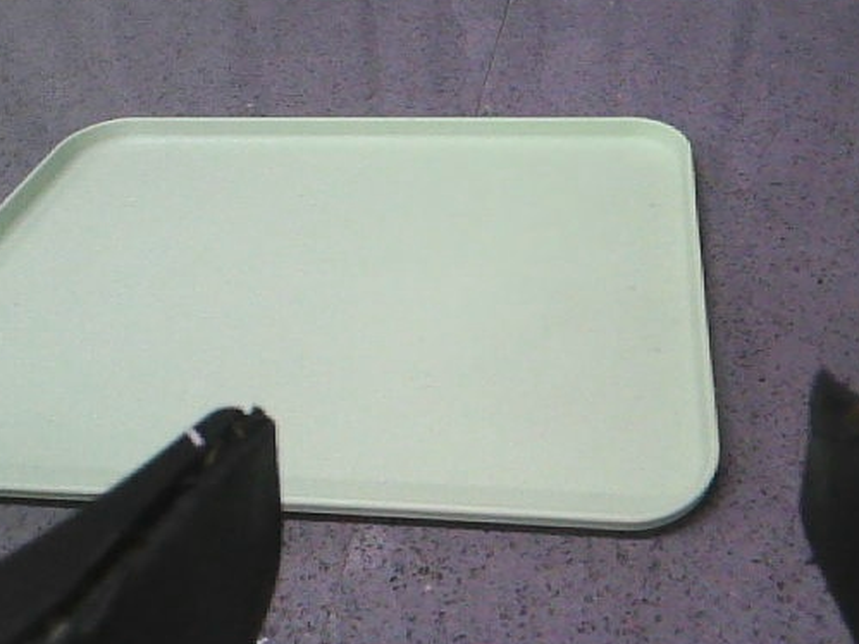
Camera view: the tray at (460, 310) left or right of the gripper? left
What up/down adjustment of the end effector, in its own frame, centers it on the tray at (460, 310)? down 4.0 in
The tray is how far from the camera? about 15.4 in
